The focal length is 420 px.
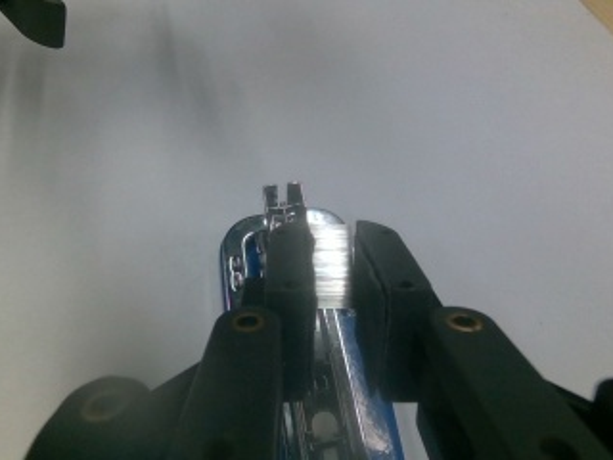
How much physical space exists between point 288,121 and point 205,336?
127 millimetres

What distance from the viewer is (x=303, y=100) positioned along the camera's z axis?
0.244 m

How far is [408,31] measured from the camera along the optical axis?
0.283 metres

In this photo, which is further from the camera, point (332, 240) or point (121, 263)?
point (121, 263)

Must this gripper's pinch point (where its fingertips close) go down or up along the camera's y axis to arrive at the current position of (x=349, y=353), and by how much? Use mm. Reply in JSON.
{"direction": "down", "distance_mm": 22}

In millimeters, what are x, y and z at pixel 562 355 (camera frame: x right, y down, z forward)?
(100, 49, 166)

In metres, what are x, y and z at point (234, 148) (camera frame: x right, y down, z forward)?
(-0.039, -0.044, 0.223)

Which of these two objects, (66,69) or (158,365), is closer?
(158,365)

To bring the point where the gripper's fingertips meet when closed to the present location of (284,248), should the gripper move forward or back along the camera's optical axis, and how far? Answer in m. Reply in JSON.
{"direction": "back", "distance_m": 0.021}

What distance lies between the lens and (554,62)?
0.873 ft

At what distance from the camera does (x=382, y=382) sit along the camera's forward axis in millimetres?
78

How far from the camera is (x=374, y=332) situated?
0.268 feet

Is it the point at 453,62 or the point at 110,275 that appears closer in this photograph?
the point at 110,275

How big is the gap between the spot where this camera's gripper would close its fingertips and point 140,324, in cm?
9.8

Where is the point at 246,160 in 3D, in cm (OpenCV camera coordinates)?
(-3.2, -3.7, 21.8)

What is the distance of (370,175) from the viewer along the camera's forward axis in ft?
0.702

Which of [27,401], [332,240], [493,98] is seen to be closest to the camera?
[332,240]

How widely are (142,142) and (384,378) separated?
0.636 feet

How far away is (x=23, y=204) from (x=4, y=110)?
7.6cm

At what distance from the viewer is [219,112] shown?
0.238 meters

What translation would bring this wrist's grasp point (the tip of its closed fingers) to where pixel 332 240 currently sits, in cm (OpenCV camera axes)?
(0.1, -0.4, -0.9)

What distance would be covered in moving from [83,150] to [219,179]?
0.078 metres

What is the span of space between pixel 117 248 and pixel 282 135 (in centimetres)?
10.3

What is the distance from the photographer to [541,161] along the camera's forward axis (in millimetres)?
221

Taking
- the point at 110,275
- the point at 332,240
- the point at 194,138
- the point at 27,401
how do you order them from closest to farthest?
the point at 332,240
the point at 27,401
the point at 110,275
the point at 194,138

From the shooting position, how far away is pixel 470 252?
0.191 metres

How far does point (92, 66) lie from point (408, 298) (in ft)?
0.868
